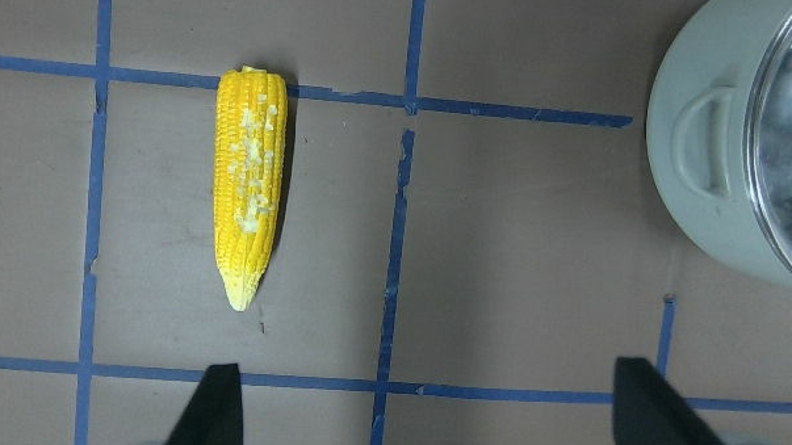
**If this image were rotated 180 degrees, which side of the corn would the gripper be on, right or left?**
left

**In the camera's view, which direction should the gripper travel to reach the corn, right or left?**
left

